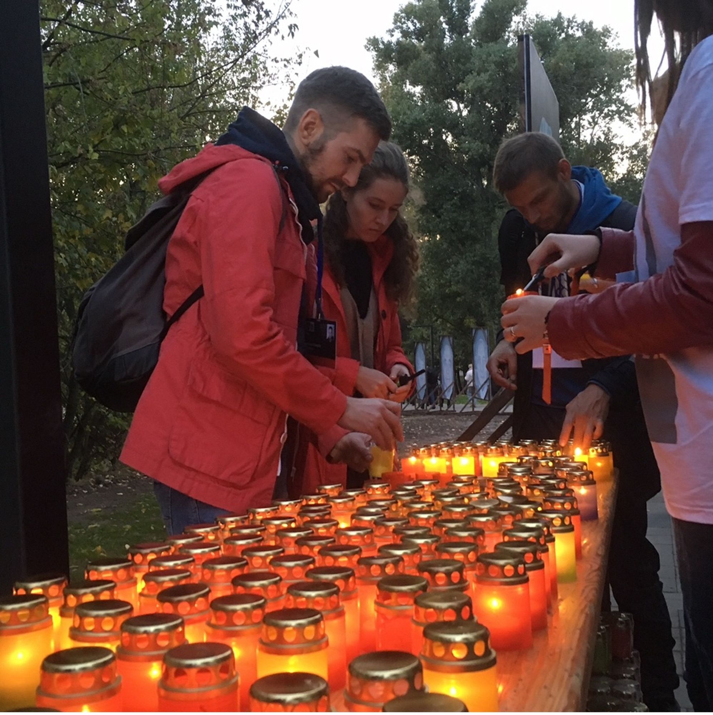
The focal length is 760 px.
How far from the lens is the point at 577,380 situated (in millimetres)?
3428

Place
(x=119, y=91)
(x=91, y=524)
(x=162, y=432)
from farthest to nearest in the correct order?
(x=91, y=524) > (x=119, y=91) > (x=162, y=432)

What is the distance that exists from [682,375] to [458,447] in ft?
4.57

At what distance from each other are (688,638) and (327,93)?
2.43 metres

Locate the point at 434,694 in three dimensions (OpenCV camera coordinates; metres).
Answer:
(0.08, 0.35, 0.78)

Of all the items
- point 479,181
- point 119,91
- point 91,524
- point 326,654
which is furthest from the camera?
point 479,181

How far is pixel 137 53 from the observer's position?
732 centimetres

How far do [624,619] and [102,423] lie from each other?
9377 mm

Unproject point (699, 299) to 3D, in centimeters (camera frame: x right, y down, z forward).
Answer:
(62, -11, 138)

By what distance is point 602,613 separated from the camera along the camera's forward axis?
277 centimetres

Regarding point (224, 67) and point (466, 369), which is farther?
point (466, 369)

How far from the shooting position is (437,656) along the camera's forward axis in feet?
2.86

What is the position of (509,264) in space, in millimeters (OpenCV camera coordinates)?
(771, -469, 3826)

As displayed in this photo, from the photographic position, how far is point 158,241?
7.41 ft

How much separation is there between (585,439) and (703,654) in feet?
4.78

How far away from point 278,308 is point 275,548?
3.31 ft

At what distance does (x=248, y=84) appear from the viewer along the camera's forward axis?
10.4 m

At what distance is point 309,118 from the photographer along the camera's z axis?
7.96 ft

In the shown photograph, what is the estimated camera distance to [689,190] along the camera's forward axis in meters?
1.38

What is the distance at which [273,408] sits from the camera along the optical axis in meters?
2.16

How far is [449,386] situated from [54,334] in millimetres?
19739

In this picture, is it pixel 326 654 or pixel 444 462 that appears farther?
pixel 444 462

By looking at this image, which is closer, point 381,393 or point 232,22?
point 381,393
